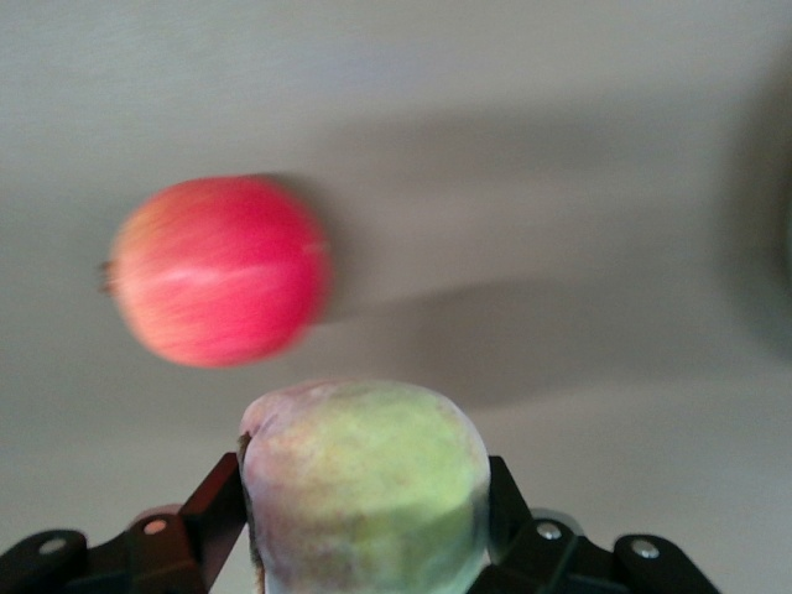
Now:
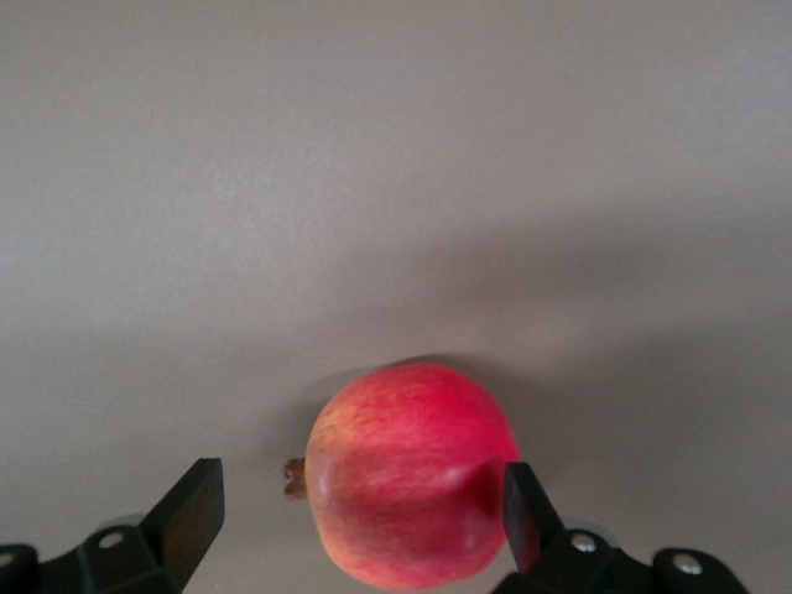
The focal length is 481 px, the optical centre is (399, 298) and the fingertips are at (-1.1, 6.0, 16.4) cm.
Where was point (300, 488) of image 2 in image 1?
[112, 283]
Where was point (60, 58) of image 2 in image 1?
out of view
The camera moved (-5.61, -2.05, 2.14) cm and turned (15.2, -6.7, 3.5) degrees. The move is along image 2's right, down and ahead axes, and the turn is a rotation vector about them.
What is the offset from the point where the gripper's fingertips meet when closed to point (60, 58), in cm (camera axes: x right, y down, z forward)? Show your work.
Match in image 1: out of view, so can't triangulate
Depth by eye ≈ 20.0 cm
Right of the camera ≈ -14.3 cm
Down from the camera ≈ -10.1 cm
From the fingertips = (right, down, depth) − fingertips = (-14.3, -10.1, 20.0) − (-1.1, 6.0, 16.4) = (-13.2, -16.1, 3.6) cm
Between the fingers? no
